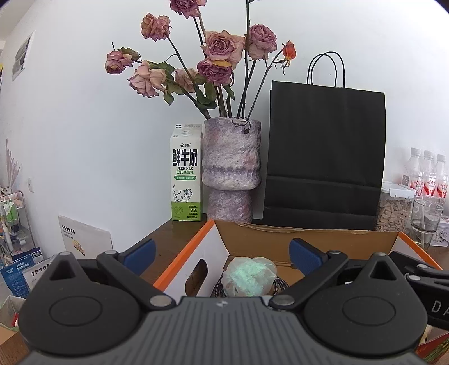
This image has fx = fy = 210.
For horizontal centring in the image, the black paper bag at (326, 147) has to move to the left.
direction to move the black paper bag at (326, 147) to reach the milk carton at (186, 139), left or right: left
